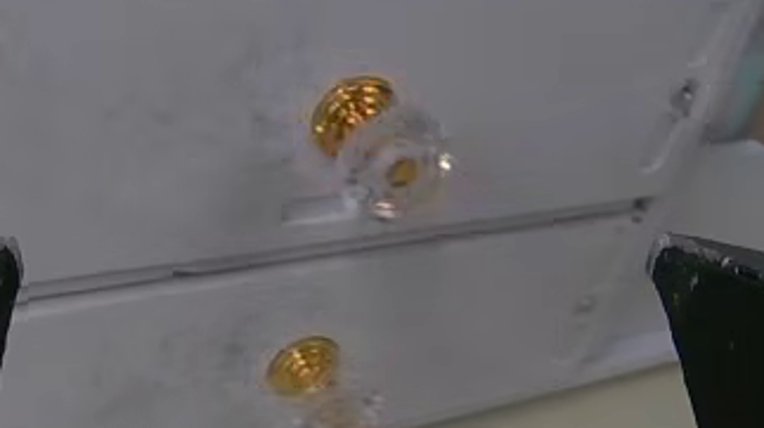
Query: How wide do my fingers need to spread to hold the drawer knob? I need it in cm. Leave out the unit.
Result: 1.7
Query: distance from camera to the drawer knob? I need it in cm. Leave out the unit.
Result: 14.1
